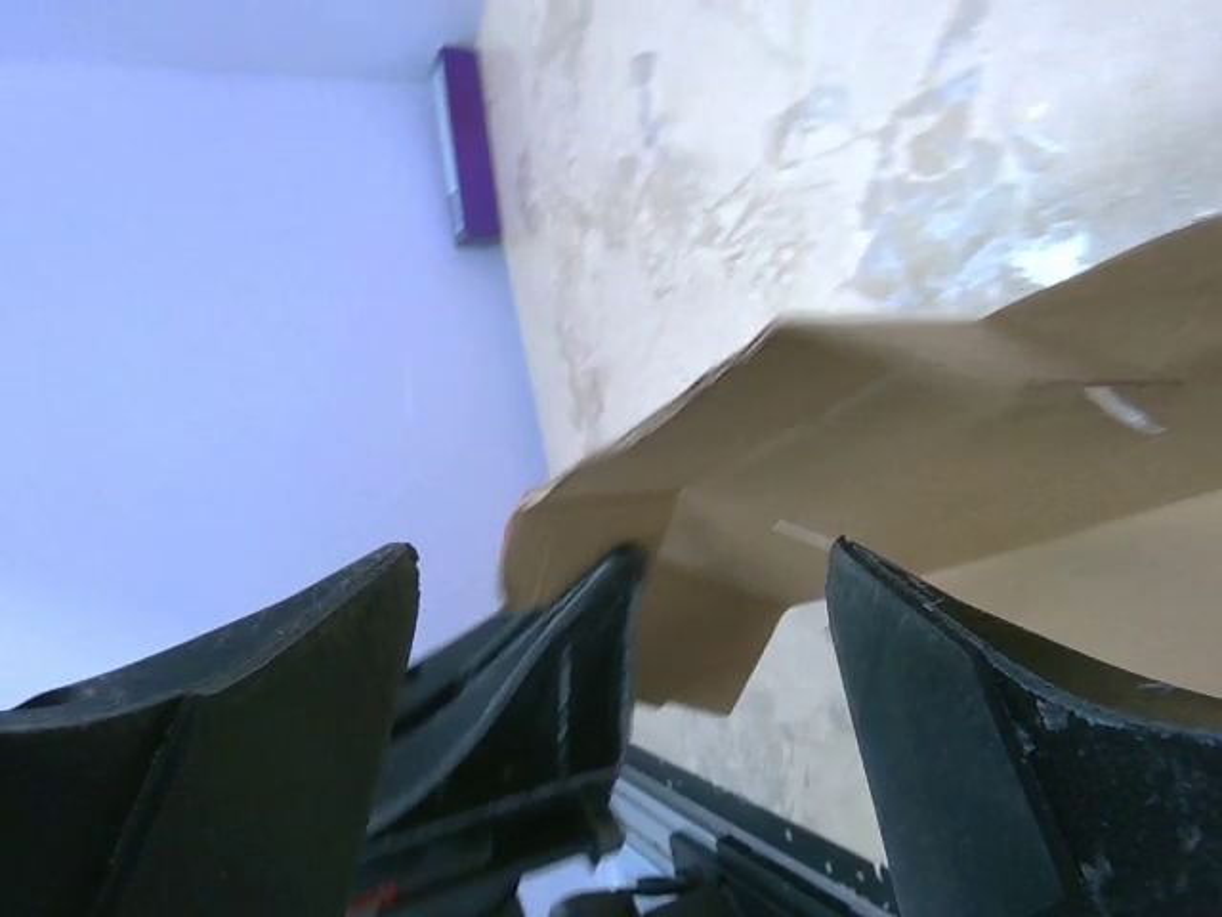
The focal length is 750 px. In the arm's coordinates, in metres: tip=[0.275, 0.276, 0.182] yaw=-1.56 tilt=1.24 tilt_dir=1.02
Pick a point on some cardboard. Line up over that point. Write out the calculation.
Cardboard: pixel (948, 444)
Where the gripper would land: (1108, 469)
Error right in the image ≈ -0.014 m
Error up in the image ≈ 0.008 m
Image right, in the arm's axes = (cos(yaw), sin(yaw)) = (cos(-1.56), sin(-1.56)) = (0.011, -1.000)
Image up, in the arm's axes = (-sin(yaw), cos(yaw)) = (1.000, 0.011)
Move = error right * image right + error up * image up = -0.014 * (0.011, -1.000) + 0.008 * (1.000, 0.011) = (0.008, 0.014) m
Target = tip + move = (0.275, 0.276) + (0.008, 0.014) = (0.283, 0.290) m
Length of the move = sqrt(0.008^2 + 0.014^2) = 0.016 m
Already lined up (within 0.02 m)? 0.016 < 0.02, so yes
